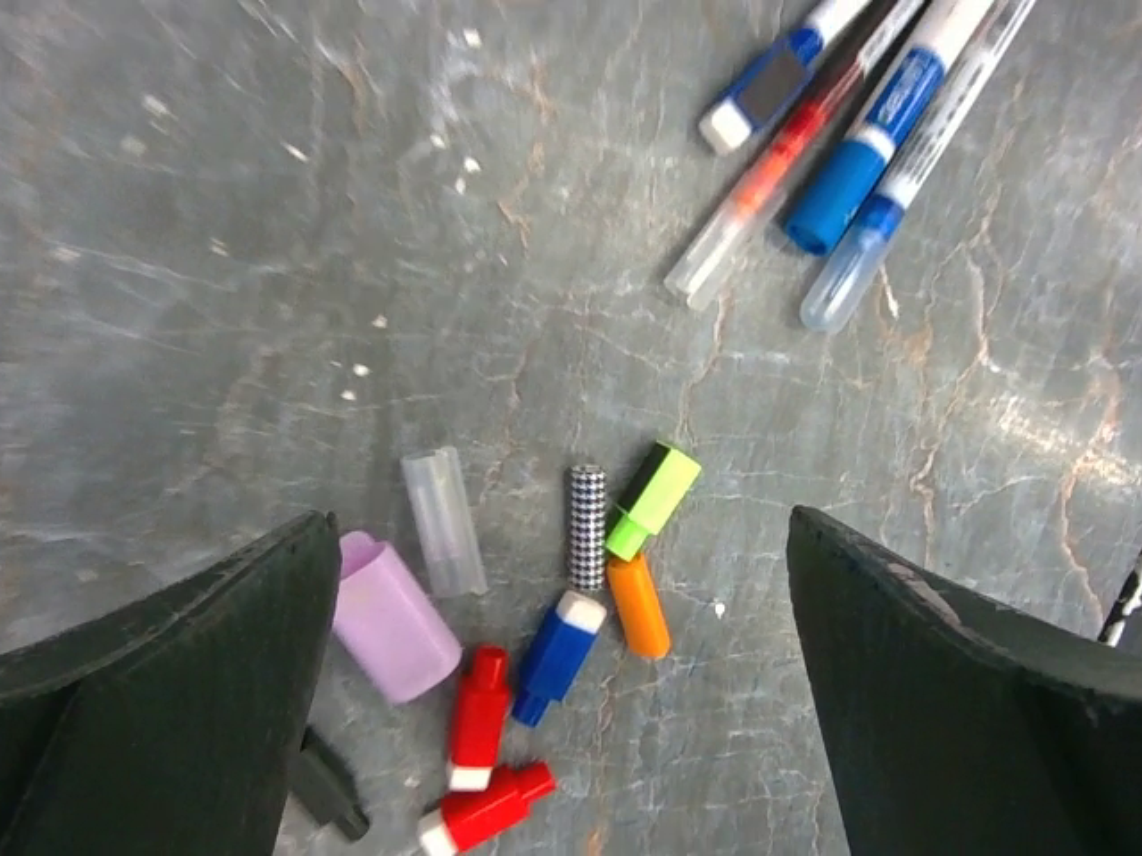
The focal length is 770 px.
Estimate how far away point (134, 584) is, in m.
0.20
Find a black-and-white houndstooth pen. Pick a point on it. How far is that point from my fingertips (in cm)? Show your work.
Where the fingertips would meet: pixel (560, 526), depth ≈ 14.9 cm
Black-and-white houndstooth pen: pixel (587, 477), depth ≈ 21.6 cm
Ahead = object depth - fingertip depth = 21.6 - 14.9 = 6.7 cm
Right of the fingertips ≈ 0.7 cm
Down from the fingertips ≈ -0.6 cm
Straight-line distance = sqrt(ahead^2 + right^2 + down^2) = sqrt(6.7^2 + 0.7^2 + (-0.6)^2) = 6.8 cm
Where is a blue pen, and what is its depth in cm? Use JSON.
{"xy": [844, 182], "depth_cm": 21.6}
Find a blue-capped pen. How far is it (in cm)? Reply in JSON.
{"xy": [839, 286], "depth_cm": 22.7}
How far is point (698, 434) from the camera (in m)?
0.23
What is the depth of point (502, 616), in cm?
22.4
